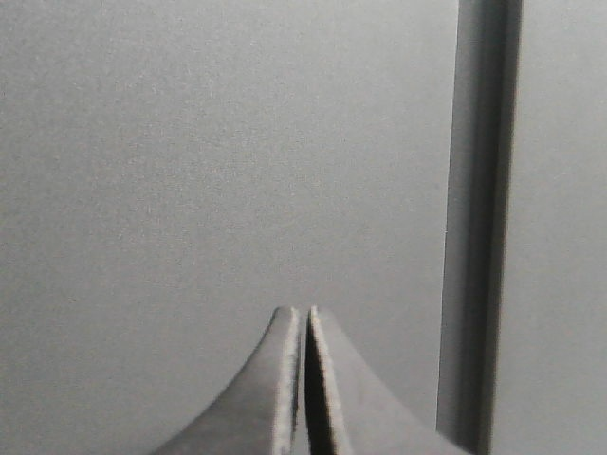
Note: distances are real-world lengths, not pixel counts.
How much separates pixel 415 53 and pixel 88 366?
44.9 centimetres

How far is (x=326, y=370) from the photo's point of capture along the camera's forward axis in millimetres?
86

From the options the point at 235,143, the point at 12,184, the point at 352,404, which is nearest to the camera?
the point at 352,404

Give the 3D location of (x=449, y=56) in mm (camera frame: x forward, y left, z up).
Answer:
(553, -170, 179)

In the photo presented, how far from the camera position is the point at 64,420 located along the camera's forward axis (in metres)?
0.374

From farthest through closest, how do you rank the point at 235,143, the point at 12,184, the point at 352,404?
the point at 235,143 → the point at 12,184 → the point at 352,404

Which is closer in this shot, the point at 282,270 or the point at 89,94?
the point at 89,94

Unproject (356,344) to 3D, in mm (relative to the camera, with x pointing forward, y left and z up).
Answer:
(552, -61, -160)

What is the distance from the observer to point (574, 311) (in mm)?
682

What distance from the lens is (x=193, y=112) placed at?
401 mm

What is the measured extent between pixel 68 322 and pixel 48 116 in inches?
6.17

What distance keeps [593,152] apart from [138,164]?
2.014 ft

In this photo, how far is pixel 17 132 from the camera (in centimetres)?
33.2

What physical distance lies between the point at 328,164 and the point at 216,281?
0.164 meters

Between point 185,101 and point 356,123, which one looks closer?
point 185,101

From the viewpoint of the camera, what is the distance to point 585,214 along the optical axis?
671 mm

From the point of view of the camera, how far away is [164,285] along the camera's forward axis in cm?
40.2

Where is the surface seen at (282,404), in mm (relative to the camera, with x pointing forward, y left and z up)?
(74, 3, -31)

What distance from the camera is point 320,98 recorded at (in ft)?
1.537

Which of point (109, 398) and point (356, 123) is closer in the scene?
point (109, 398)

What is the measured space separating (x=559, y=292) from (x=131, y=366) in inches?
22.19

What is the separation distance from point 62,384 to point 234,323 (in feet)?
0.480

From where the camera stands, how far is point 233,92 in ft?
1.375
